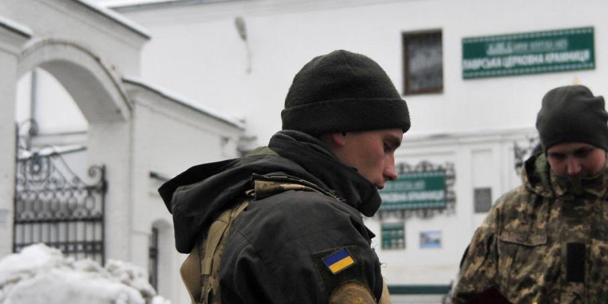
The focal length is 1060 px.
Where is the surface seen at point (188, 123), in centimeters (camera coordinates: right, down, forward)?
(-187, -46, 1743)

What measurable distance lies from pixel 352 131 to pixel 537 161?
1791 millimetres

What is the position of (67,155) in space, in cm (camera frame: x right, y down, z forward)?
(-467, 7, 2138)

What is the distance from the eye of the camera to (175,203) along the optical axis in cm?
261

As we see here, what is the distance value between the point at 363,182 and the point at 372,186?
0.05 metres

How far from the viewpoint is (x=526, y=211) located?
13.6 feet

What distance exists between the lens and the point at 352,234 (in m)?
2.31

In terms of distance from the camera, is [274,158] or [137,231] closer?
[274,158]

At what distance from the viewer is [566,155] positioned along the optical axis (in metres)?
3.95

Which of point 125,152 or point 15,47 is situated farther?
point 125,152

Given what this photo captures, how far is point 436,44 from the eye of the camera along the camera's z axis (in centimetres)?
1970

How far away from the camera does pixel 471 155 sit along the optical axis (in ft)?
62.0

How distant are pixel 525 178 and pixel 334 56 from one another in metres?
1.80

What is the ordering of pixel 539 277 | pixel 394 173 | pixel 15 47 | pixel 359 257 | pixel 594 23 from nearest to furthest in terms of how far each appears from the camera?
pixel 359 257
pixel 394 173
pixel 539 277
pixel 15 47
pixel 594 23

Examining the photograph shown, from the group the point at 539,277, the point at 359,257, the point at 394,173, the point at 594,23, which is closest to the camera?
the point at 359,257

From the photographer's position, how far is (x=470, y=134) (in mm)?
18832

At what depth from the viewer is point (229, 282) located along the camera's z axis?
7.79 ft

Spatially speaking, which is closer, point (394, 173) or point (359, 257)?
point (359, 257)

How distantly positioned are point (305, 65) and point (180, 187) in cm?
46

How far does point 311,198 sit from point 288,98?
1.39 feet

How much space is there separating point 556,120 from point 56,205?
12.1 m

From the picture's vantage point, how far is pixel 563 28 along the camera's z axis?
18721mm

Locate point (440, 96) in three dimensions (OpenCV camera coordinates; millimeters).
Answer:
(2515, -1011, 19390)
